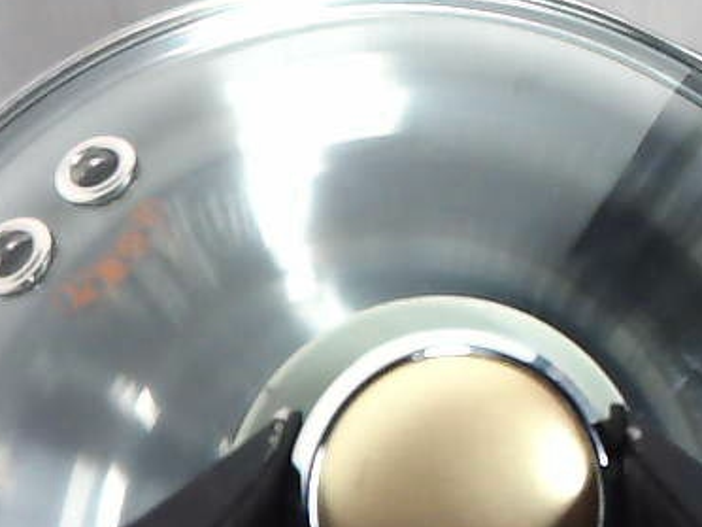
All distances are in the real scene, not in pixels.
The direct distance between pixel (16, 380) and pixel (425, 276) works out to 8 cm.
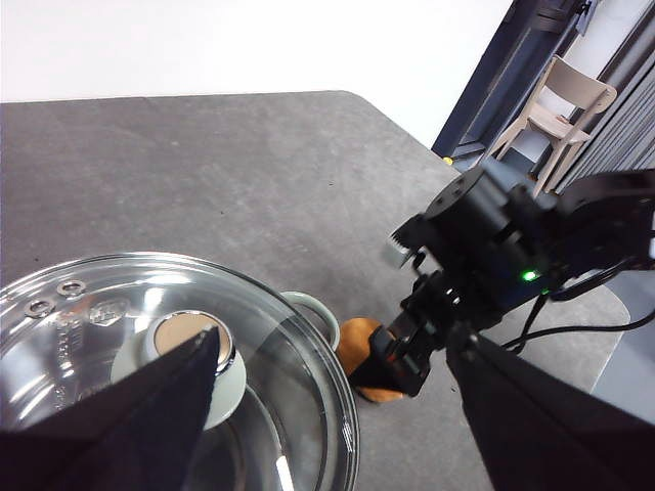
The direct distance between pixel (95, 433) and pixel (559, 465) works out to 8 cm.
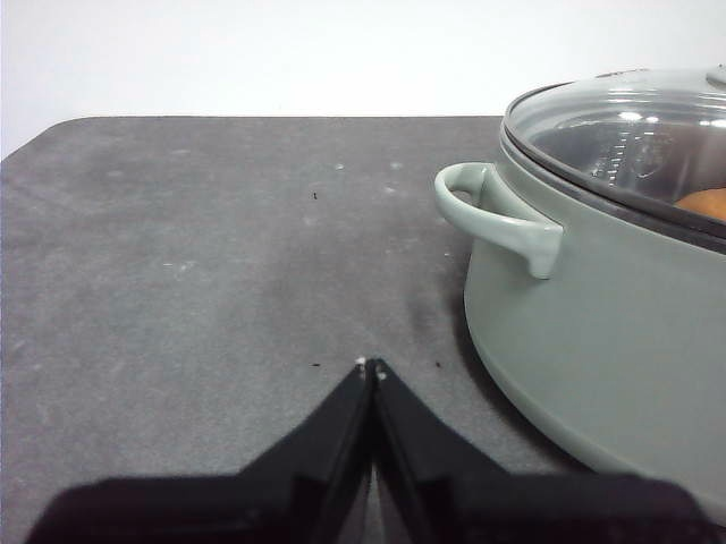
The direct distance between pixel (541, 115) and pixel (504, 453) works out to 19 cm.
